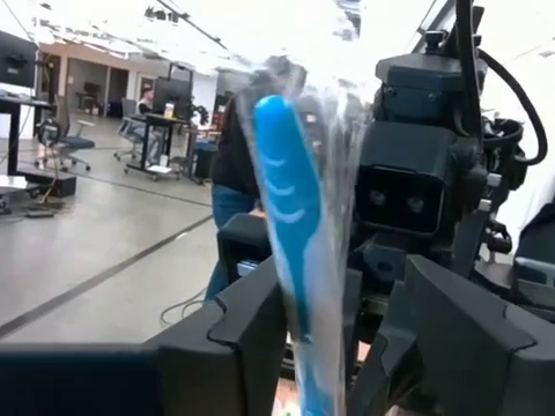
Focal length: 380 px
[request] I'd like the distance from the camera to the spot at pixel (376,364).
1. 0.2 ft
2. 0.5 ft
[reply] 2
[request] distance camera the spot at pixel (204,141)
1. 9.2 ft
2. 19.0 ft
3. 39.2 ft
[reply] 2
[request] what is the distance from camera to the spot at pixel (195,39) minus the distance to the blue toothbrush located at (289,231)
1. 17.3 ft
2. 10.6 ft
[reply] 1
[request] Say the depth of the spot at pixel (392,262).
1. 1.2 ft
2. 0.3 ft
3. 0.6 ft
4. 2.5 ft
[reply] 3
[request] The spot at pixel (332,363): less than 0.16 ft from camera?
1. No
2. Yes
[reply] 1
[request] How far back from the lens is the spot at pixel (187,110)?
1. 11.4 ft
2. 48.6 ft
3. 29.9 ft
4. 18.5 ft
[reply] 4
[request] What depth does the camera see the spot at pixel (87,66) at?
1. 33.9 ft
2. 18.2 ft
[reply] 2
